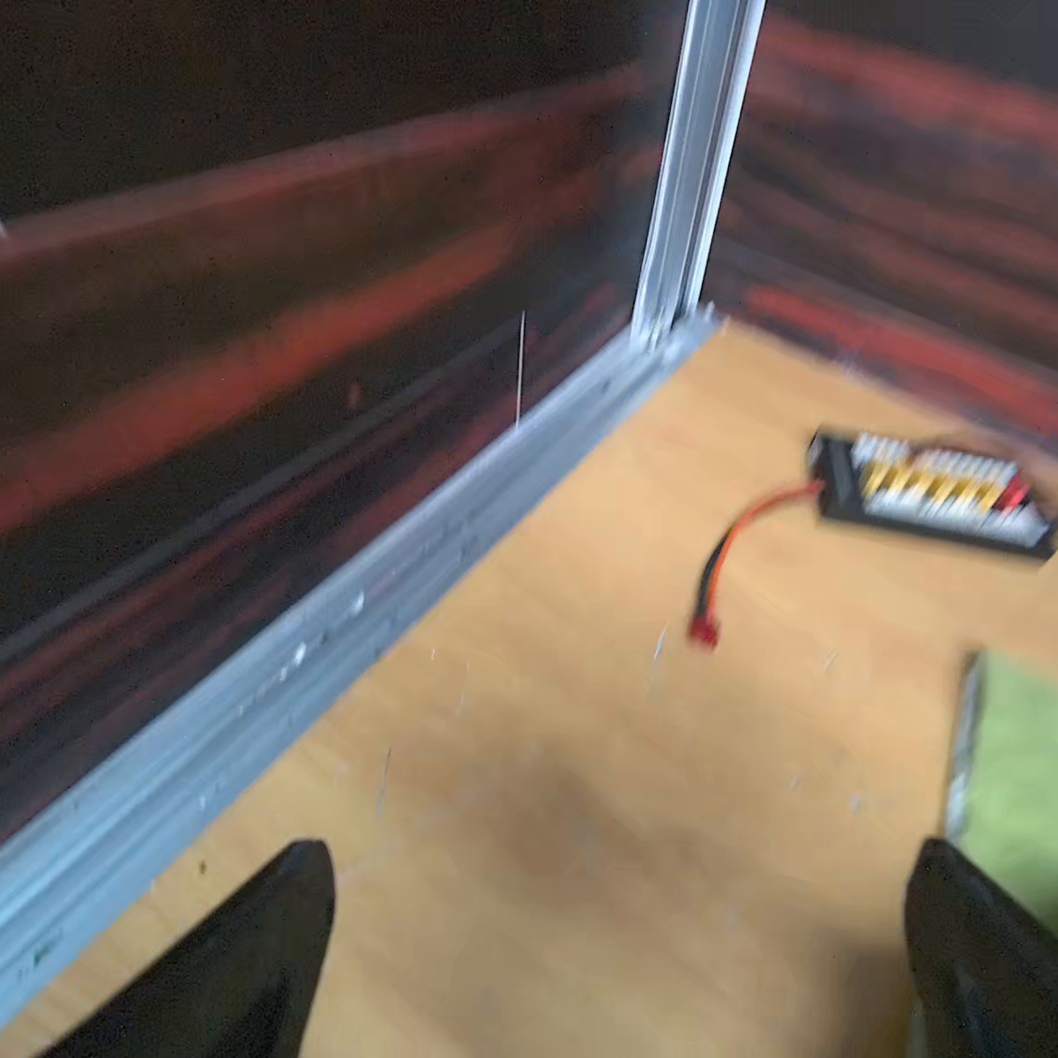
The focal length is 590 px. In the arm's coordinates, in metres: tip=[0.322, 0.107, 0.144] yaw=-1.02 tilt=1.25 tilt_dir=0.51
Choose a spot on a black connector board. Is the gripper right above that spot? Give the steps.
Black connector board: at (931, 486)
Going straight down, the gripper lands at: (547, 1030)
Error right in the image ≈ 0.210 m
Error up in the image ≈ 0.241 m
Image right, in the arm's axes = (cos(yaw), sin(yaw)) = (cos(-1.02), sin(-1.02)) = (0.523, -0.852)
Image up, in the arm's axes = (-sin(yaw), cos(yaw)) = (0.852, 0.523)
Move = error right × image right + error up × image up = 0.210 × (0.523, -0.852) + 0.241 × (0.852, 0.523) = (0.315, -0.053) m
New position = tip + move = (0.322, 0.107) + (0.315, -0.053) = (0.637, 0.054) m
Length of the move = √(0.315² + (-0.053)²) = 0.319 m
Lined up (within 0.02 m)? 0.319 ≥ 0.02, so no
